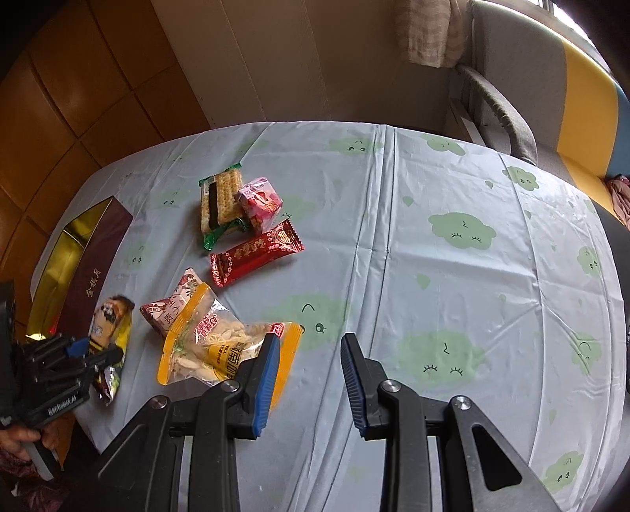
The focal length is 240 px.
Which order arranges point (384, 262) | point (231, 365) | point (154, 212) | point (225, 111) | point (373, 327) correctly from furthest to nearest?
1. point (225, 111)
2. point (154, 212)
3. point (384, 262)
4. point (373, 327)
5. point (231, 365)

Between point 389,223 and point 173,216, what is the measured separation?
25.8cm

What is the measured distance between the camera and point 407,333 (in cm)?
16.3

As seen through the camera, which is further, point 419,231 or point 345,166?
point 345,166

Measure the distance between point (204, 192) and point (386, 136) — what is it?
0.240 meters

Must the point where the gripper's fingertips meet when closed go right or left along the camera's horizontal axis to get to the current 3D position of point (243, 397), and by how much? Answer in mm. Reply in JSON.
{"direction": "left", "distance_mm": 23}

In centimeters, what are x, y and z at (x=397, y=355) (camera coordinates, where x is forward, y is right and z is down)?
(15.7, 6.2, 5.6)

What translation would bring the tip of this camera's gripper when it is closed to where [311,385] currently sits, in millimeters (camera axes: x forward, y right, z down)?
(28, 0, 40)

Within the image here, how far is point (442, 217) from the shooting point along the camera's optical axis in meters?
0.201

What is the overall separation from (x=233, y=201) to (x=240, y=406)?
0.677 ft

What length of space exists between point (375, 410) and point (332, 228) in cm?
17.3

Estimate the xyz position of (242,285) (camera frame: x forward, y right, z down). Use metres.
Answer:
(0.204, -0.058, 0.009)

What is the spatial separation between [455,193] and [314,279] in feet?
0.581

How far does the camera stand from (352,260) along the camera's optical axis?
0.198 metres

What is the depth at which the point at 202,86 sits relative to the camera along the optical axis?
1001mm

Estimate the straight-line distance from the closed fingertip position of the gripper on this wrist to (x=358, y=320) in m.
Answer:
0.057

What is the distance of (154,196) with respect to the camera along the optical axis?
30.8 centimetres

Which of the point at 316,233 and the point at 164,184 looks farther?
the point at 164,184

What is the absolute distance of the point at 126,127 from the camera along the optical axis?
74.0 centimetres

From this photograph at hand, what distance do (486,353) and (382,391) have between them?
13.3 centimetres

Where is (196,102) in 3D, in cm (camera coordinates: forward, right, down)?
(109.7, -70.1, -107.4)

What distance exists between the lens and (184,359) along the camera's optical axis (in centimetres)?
13.8

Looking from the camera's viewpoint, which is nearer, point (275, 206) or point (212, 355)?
point (212, 355)

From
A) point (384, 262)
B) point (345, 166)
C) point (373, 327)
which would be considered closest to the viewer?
point (373, 327)

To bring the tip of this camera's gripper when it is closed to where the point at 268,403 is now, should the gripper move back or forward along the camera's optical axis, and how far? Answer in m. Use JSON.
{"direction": "back", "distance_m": 0.050}

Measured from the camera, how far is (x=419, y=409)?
2.30 inches

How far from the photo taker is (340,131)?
29.0cm
